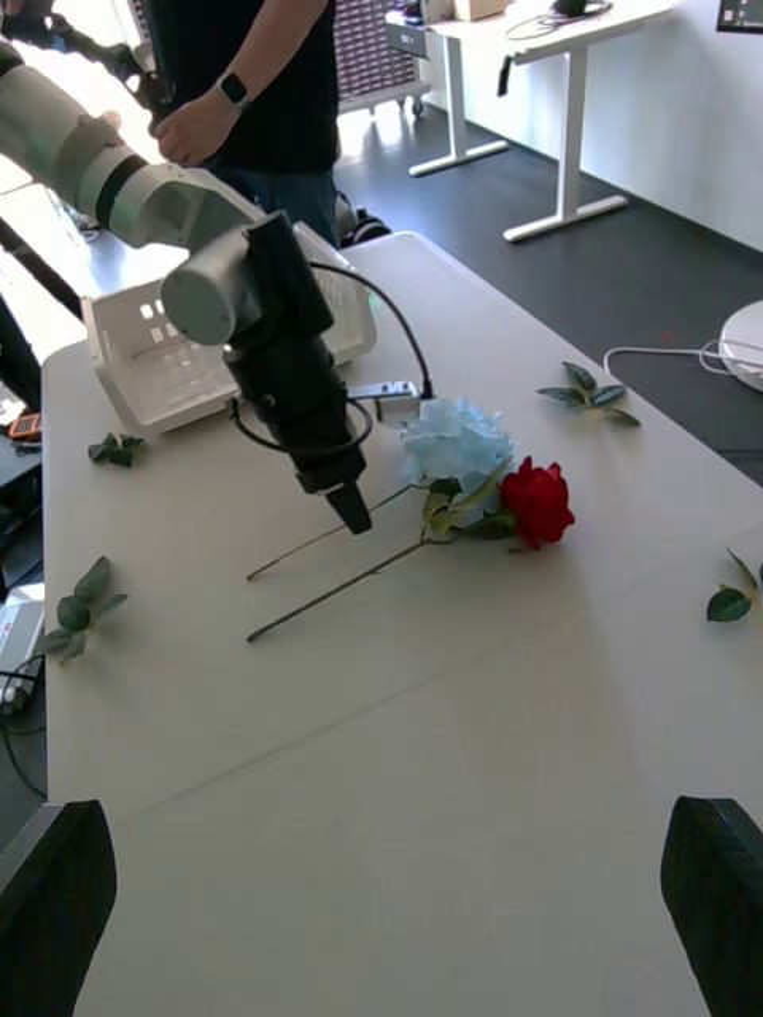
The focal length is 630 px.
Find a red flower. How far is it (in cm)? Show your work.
Position in the image: (541, 506)
Edge pixels: (521, 465), (555, 542)
Apparent span = sqrt((555 - 521)^2 + (542 - 465)^2) = 84 px
True span: about 8.1 cm
Depth = focal length * true span / apparent span = 630 * 8.1 / 84 = 60.8 cm
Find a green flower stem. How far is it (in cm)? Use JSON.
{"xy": [412, 549], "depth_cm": 64.7}
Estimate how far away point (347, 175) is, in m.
3.721
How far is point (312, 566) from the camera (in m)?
0.653
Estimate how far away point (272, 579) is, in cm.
64.9
